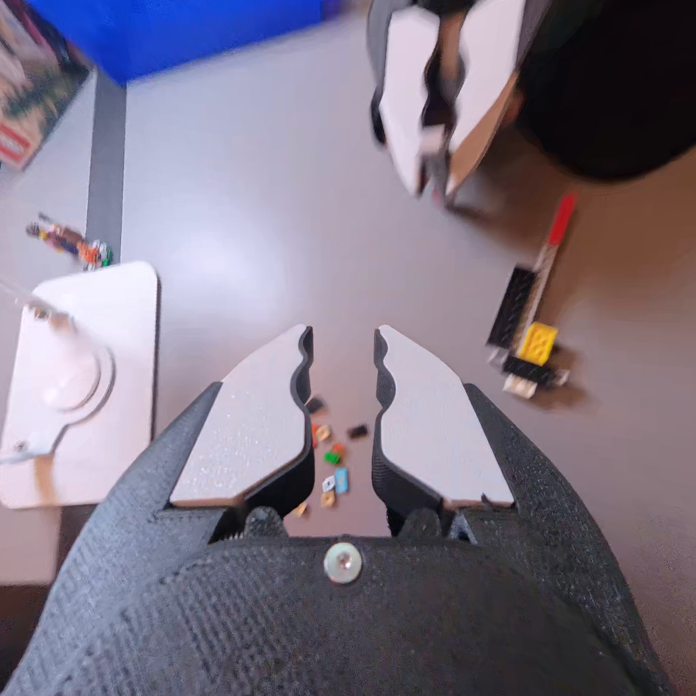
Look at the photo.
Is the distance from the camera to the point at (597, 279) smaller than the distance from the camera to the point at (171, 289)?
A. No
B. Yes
B.
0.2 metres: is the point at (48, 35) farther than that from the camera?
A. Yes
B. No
A.
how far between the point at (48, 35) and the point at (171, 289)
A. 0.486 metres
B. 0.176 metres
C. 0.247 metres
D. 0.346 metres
D.
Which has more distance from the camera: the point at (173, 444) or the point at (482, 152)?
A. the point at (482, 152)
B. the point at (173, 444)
A.
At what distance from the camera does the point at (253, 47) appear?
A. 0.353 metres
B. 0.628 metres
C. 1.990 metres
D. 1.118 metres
A.
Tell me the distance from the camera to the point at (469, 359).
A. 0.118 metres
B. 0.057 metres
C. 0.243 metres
C.
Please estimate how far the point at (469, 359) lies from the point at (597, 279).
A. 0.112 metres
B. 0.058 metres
A.
